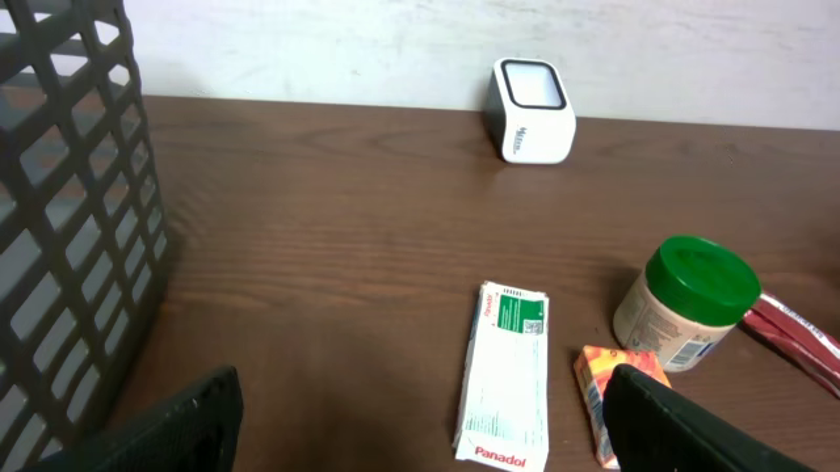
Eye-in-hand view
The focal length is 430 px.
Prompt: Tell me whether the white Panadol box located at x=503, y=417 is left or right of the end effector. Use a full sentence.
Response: With the gripper as reference, the white Panadol box located at x=503, y=417 sits to the right.

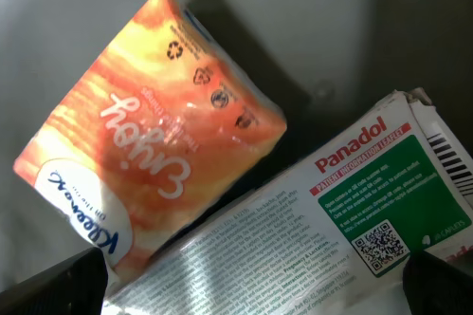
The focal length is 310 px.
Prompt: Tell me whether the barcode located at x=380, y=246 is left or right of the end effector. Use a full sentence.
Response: With the gripper as reference, the barcode located at x=380, y=246 sits to the right.

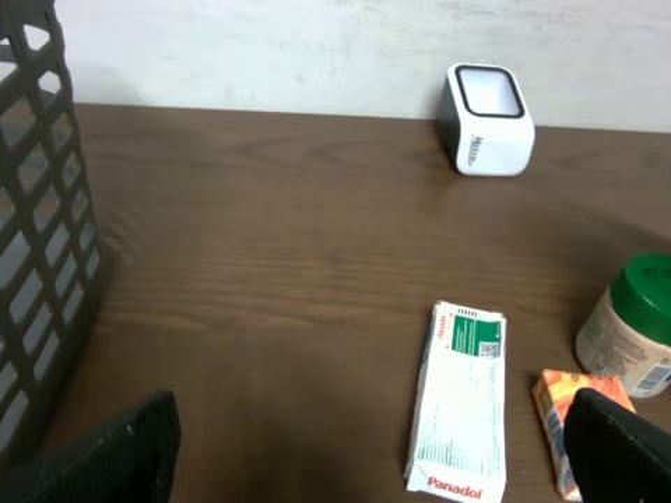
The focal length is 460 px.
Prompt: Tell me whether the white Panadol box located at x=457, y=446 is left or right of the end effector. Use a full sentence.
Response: With the gripper as reference, the white Panadol box located at x=457, y=446 sits to the right.

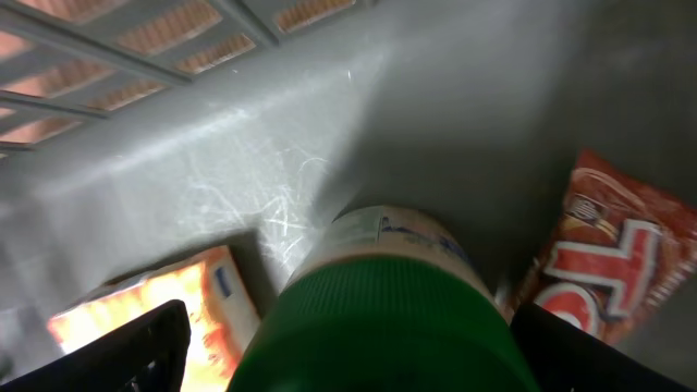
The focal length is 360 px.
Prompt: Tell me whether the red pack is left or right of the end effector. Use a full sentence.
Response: With the gripper as reference, the red pack sits to the right.

